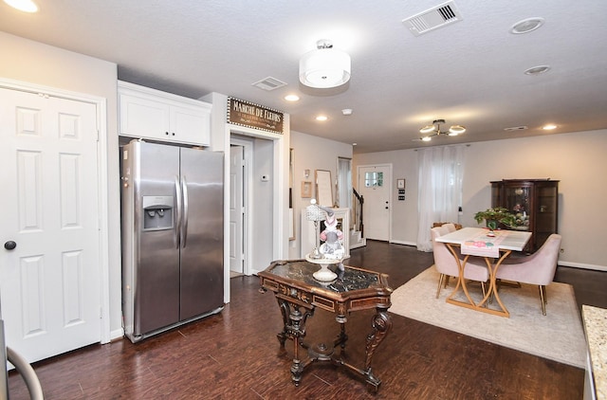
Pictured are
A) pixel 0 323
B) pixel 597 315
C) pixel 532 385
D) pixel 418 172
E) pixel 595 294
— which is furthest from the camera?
pixel 418 172

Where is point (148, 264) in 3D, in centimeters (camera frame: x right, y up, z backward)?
(-143, -60, -264)

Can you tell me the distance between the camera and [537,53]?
2332mm

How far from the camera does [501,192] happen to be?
5637 millimetres

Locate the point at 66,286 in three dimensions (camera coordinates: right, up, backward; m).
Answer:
(-1.98, -0.73, -2.40)

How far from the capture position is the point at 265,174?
4.40 metres

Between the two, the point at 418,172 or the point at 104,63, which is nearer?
the point at 104,63

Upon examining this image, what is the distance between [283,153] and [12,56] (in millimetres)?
2736

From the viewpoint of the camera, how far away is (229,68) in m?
2.67

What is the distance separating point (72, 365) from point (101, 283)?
24.9 inches

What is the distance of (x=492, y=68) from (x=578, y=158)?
14.1 feet

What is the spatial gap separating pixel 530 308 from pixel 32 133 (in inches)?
210

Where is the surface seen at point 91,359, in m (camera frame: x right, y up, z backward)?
(-1.73, -1.31, -2.34)

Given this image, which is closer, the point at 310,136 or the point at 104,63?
the point at 104,63

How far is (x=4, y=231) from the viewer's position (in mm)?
2139

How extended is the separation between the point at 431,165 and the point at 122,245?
6.44 m

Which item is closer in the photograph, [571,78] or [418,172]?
[571,78]

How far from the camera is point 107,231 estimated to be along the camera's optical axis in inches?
102

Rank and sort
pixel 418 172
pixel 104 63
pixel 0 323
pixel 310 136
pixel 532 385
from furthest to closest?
1. pixel 418 172
2. pixel 310 136
3. pixel 104 63
4. pixel 532 385
5. pixel 0 323

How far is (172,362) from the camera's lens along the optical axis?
7.64 feet

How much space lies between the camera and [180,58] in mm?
2475

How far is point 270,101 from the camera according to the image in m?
3.62

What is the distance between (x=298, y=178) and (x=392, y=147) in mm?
3038
